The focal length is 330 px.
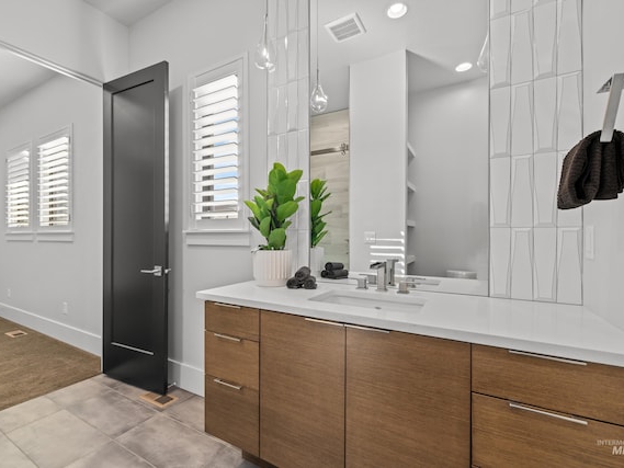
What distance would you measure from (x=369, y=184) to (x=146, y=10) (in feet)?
8.28

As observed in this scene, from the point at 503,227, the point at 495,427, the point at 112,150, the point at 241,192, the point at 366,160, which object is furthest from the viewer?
the point at 112,150

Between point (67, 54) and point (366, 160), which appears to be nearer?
point (366, 160)

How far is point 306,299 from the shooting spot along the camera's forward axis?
1.52 metres

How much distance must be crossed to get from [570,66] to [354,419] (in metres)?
1.69

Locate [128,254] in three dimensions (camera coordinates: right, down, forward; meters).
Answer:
(-1.48, 0.17, 2.62)

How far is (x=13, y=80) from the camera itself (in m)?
3.82

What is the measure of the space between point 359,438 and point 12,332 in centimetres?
454

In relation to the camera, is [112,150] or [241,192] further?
[112,150]

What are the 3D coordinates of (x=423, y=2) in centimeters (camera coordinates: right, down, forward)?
(57, -119, 171)

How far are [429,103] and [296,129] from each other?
804mm

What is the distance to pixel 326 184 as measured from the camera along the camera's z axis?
2011 millimetres

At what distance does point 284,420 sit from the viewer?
1.42 metres

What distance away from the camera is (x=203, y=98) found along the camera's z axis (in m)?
2.46

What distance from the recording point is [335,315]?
4.18ft

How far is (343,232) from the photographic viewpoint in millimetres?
1962

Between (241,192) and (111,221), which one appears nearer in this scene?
(241,192)

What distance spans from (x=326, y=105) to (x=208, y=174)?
1.02m

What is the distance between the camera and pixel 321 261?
204cm

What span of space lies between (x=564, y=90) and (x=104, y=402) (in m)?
3.26

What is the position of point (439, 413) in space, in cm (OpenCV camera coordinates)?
(41, 58, 108)

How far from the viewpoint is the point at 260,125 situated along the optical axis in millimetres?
2223

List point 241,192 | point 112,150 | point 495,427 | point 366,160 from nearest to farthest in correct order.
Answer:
point 495,427 → point 366,160 → point 241,192 → point 112,150
